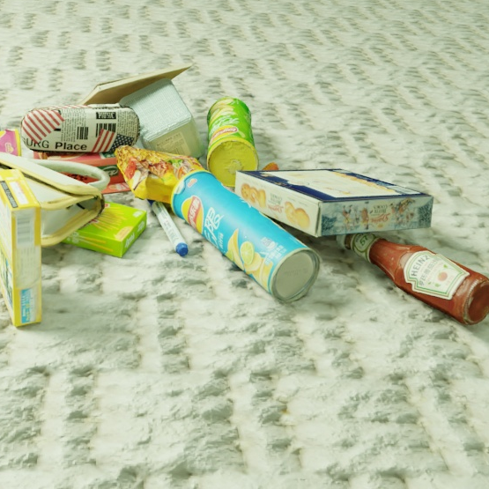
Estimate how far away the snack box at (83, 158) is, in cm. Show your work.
Endpoints: (36, 152), (120, 192)
Actual size ≈ 13.2 cm
Size in the image = √((120 - 36)² + (192 - 152)²) = 93 px
Focal length ≈ 810 px
Depth = focal length · actual size / size in the image = 810 · 13.2 / 93 = 115.0 cm
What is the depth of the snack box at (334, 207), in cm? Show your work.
Endpoints: (241, 197), (433, 197)
Actual size ≈ 24.4 cm
Size in the image = 433 - 241 = 192 px
Depth = focal length · actual size / size in the image = 810 · 24.4 / 192 = 102.9 cm
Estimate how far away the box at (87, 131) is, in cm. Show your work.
Endpoints: (20, 128), (139, 128)
Actual size ≈ 16.3 cm
Size in the image = 139 - 20 = 119 px
Depth = focal length · actual size / size in the image = 810 · 16.3 / 119 = 110.9 cm
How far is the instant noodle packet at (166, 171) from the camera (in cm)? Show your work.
Endpoints: (114, 154), (206, 170)
Actual size ≈ 12.6 cm
Size in the image = √((206 - 114)² + (170 - 154)²) = 93 px
Depth = focal length · actual size / size in the image = 810 · 12.6 / 93 = 109.7 cm
